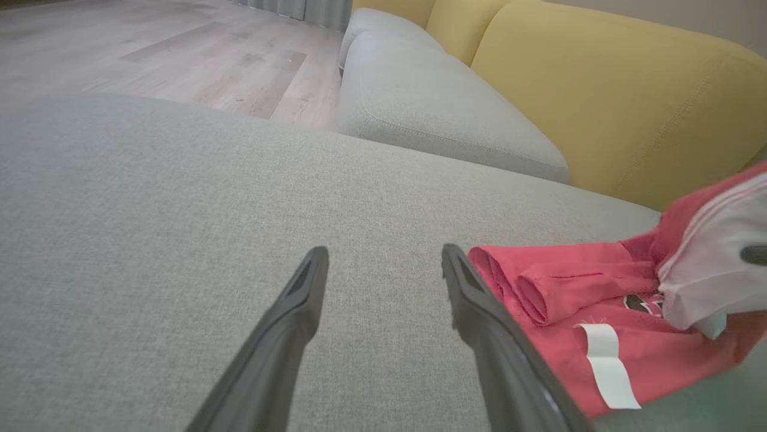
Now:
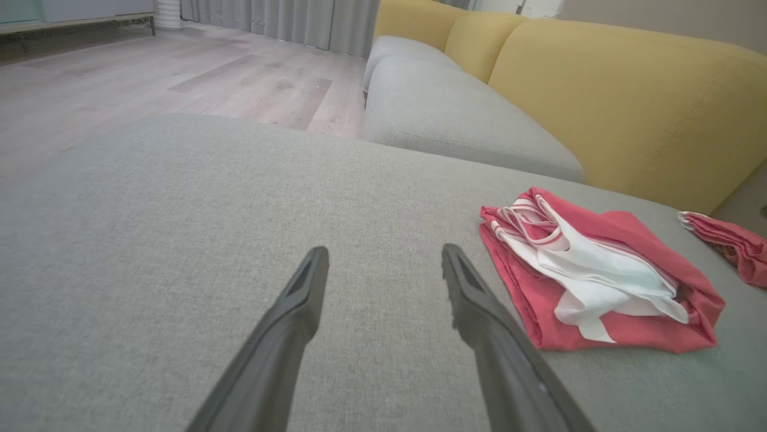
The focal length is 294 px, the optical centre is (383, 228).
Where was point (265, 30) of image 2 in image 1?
out of view
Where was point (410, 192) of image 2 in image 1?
[383, 205]
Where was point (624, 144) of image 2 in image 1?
[611, 142]
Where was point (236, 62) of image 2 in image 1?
[200, 29]
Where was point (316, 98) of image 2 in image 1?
[288, 73]
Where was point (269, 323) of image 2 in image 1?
on the gripper
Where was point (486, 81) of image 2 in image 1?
[469, 64]
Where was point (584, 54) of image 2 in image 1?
[573, 41]
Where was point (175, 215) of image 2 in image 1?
[58, 251]
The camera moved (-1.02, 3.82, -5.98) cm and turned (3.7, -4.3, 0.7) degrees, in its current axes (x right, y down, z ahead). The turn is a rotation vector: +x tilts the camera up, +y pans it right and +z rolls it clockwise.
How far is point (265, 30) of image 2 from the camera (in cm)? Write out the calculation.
In image 1: out of view, so can't triangulate
Estimated depth ~ 319.8 cm
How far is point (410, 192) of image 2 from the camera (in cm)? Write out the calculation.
In image 1: (383, 205)
Lens distortion: small
Corrected for the turn = (383, 205) rotated by (-3.7, 4.3, -0.7) degrees = (405, 224)
Parallax in y = 224 - 192 = 32 px
Pixels from centre = 224 - 228 = -4 px
Depth = (focal length * move down - pixels from centre * move ahead) / parallax = (294 * 3.82 - (-4) * (-5.98)) / 32 = (1123.08 - 23.92) / 32 = 1099.16 / 32 = 34.3 cm
